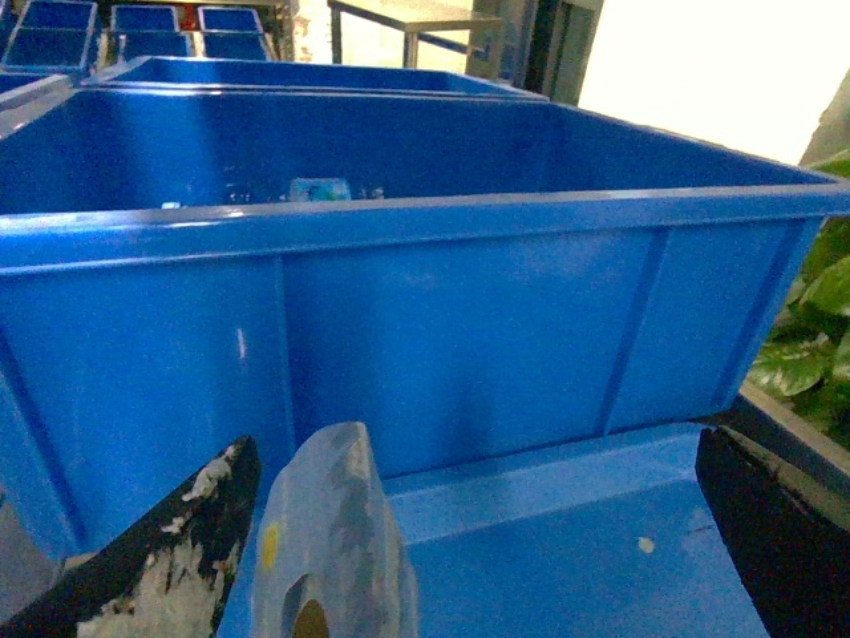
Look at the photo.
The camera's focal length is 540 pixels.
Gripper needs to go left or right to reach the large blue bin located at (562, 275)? Right, that's it.
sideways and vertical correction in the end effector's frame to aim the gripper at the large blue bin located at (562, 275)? You'd move 2.1 inches to the right and 1.5 inches down.
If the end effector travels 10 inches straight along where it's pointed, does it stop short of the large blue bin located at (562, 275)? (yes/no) No.
